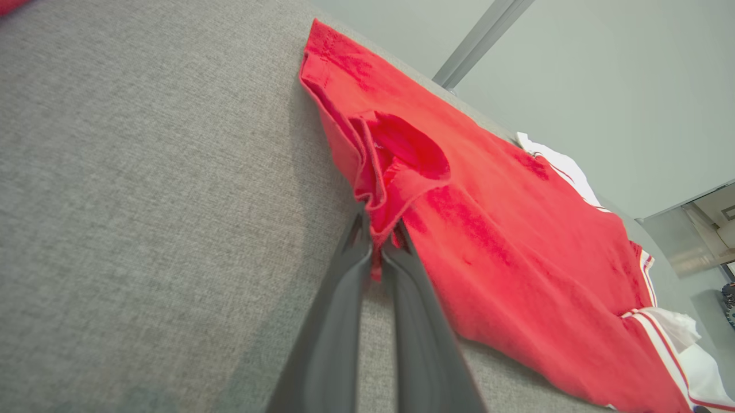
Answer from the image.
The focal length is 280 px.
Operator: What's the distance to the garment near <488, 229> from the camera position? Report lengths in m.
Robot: 0.180
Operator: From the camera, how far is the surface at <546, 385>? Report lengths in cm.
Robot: 15.2
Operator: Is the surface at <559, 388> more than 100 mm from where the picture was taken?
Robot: Yes.
